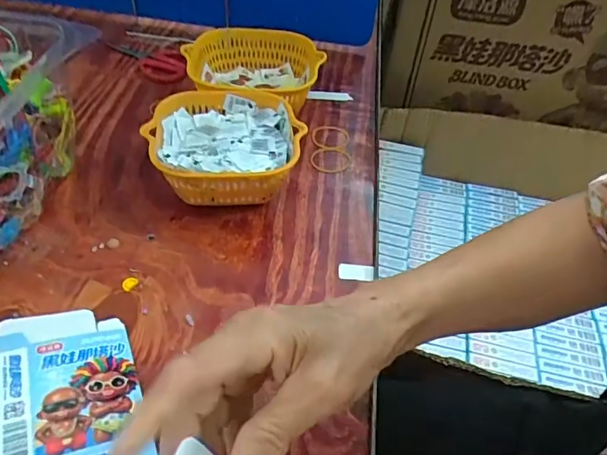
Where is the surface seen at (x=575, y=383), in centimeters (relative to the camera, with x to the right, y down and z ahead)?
(35.5, 20.4, 62.1)

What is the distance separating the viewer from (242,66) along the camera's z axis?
61.8 cm

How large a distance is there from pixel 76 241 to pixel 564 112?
80.0 cm

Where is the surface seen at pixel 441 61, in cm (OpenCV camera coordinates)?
(23.3, -27.9, 80.0)

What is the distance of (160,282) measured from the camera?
0.401 metres

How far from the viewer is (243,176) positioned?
0.413 meters

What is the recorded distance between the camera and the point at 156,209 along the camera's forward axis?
0.456 meters

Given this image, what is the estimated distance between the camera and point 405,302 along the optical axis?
0.269 m

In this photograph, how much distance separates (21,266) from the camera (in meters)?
0.401

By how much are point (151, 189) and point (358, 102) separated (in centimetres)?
29.4

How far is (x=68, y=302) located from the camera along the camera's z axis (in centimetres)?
38.2

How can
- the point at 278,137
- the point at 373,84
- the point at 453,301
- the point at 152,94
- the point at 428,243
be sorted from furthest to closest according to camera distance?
the point at 428,243
the point at 373,84
the point at 152,94
the point at 278,137
the point at 453,301

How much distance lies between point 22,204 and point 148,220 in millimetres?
104

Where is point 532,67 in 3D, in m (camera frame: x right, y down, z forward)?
(0.376, -0.263, 0.782)

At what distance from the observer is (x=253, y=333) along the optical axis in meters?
0.216

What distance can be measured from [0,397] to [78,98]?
39.0 cm

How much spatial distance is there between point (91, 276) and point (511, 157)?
748mm

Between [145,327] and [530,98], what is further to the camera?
[530,98]

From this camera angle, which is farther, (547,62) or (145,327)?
(547,62)

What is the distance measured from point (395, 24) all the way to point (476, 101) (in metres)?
0.209

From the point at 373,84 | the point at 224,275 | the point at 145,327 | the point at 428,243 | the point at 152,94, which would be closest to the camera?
the point at 145,327

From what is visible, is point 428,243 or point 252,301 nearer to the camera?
point 252,301

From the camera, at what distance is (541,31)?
29.22 inches
